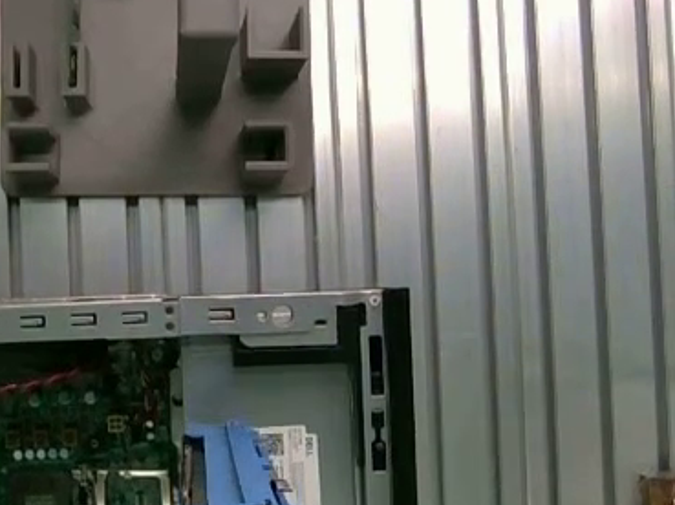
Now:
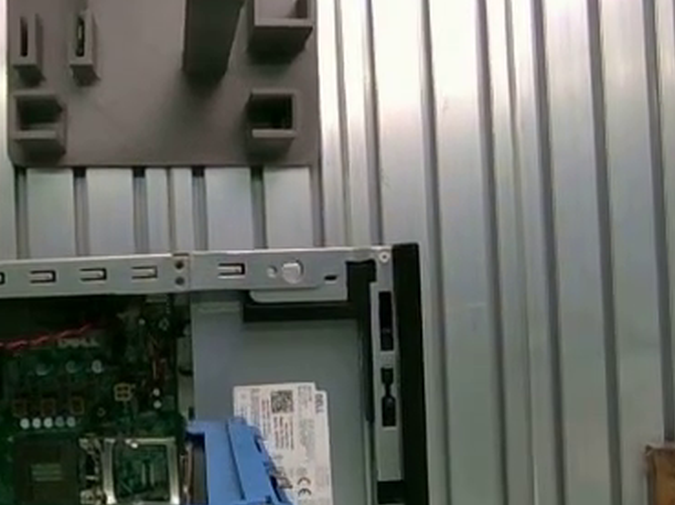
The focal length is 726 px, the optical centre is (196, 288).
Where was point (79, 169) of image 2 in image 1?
[72, 198]
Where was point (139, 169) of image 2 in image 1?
[133, 198]
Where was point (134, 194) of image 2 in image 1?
[127, 223]
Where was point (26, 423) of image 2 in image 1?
[19, 455]
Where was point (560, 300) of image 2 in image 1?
[554, 329]
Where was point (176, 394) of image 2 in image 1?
[169, 424]
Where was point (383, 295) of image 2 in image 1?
[373, 339]
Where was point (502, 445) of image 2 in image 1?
[495, 474]
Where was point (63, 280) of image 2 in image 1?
[52, 325]
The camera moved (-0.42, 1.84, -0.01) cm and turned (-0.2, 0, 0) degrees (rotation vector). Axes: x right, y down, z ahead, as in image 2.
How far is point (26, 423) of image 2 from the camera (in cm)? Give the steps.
Match in image 1: (19, 455)
Lens distortion: small
With the camera's turn undone = (19, 455) rotated by (0.2, 0, 0) degrees = (19, 452)
Disparity in y = 452 - 423 = 29 px
Pixels from centre = 452 - 288 = 164 px
Depth = (focal length * move down - pixels from centre * move ahead) / disparity = (726 * 1.84 - 164 * (-0.01)) / 29 = (1335.84 - (-1.64)) / 29 = 1337.48 / 29 = 46.1 cm
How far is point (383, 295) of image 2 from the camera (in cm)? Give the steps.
Match in image 1: (373, 339)
Lens distortion: small
With the camera's turn undone = (373, 339) rotated by (0.2, 0, 0) degrees = (373, 336)
Disparity in y = 336 - 295 = 41 px
Pixels from centre = 336 - 288 = 48 px
Depth = (focal length * move down - pixels from centre * move ahead) / disparity = (726 * 1.84 - 48 * (-0.01)) / 41 = (1335.84 - (-0.48)) / 41 = 1336.32 / 41 = 32.6 cm
